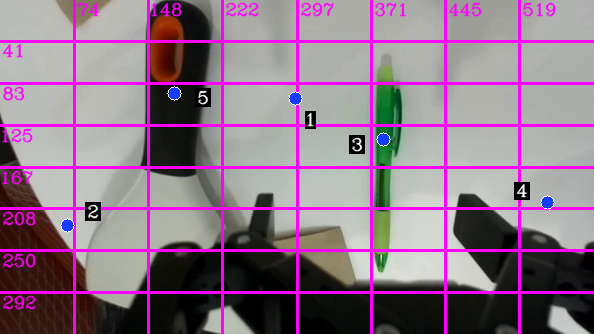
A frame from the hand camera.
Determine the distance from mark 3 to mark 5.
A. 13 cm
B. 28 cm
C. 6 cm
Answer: A
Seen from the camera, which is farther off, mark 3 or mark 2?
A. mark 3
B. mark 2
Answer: B
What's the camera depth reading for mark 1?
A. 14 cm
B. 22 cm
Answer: B
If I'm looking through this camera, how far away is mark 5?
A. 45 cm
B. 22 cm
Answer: B
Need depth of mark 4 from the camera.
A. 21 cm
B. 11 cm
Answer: A
